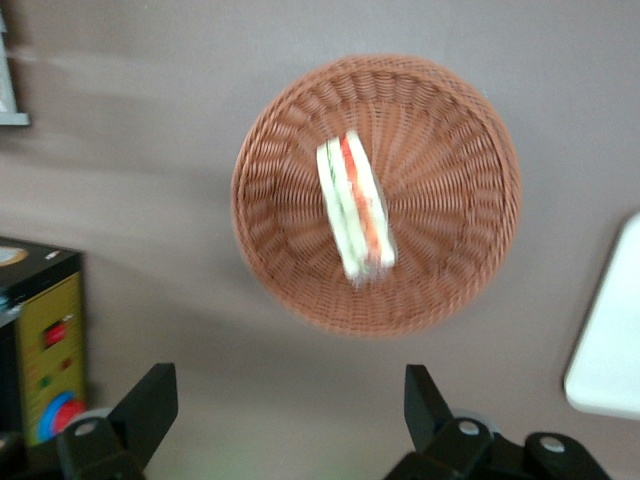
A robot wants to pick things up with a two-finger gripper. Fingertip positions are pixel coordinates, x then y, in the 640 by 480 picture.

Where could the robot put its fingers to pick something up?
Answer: [[319, 242], [405, 211]]

